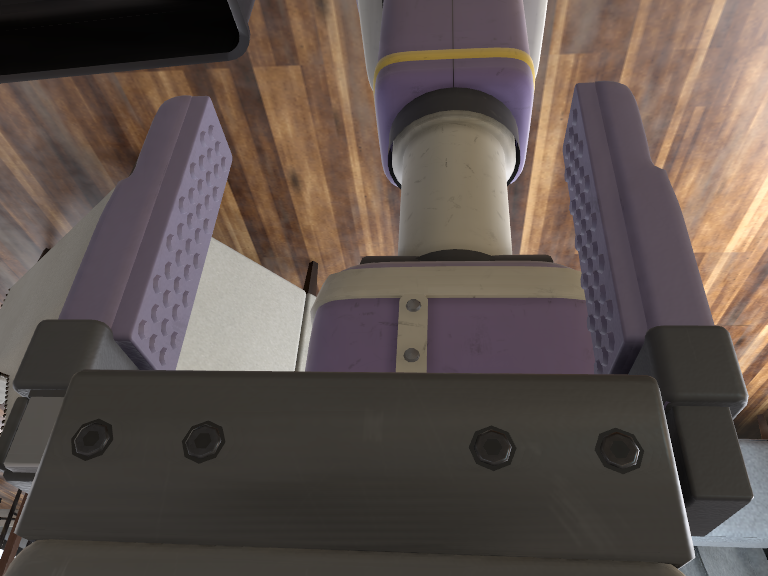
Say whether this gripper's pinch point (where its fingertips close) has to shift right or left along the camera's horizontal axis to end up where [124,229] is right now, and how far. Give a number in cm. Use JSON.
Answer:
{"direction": "left", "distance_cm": 4.3}

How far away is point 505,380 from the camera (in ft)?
0.232

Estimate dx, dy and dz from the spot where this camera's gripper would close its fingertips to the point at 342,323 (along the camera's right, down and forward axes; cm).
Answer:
(-2.7, 5.6, 27.0)

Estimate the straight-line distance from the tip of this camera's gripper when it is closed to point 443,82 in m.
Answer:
0.443

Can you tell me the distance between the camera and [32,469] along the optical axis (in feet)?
0.261

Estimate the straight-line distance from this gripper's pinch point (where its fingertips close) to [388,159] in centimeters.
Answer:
47.0

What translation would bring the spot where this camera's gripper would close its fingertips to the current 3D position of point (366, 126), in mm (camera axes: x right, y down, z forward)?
(-48, -402, 1571)

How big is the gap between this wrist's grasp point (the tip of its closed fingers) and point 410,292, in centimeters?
27.8

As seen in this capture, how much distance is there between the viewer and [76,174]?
1.910 metres

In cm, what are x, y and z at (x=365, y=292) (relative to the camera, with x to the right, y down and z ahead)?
(-1.2, 0.3, 40.5)

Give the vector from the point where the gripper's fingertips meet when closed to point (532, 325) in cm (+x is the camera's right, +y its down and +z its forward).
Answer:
(8.9, 5.6, 25.6)

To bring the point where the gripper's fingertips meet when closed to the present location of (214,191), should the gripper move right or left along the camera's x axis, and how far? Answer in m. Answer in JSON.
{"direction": "left", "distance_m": 0.035}

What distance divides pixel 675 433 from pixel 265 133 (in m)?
1.755

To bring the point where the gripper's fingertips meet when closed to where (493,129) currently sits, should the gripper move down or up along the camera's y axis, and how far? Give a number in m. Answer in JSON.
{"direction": "up", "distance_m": 0.103}

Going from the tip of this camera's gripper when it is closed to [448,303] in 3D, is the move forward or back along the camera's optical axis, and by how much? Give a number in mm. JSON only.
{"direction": "forward", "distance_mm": 272}

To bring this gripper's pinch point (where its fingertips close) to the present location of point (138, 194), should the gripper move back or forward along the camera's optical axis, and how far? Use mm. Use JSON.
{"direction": "back", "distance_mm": 19}

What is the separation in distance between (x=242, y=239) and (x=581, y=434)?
212.8cm

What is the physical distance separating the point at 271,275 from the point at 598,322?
6.288 feet

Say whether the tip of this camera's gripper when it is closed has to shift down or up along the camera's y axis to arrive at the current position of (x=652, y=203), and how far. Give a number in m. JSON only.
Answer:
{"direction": "down", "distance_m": 0.020}

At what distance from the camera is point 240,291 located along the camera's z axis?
1856 mm
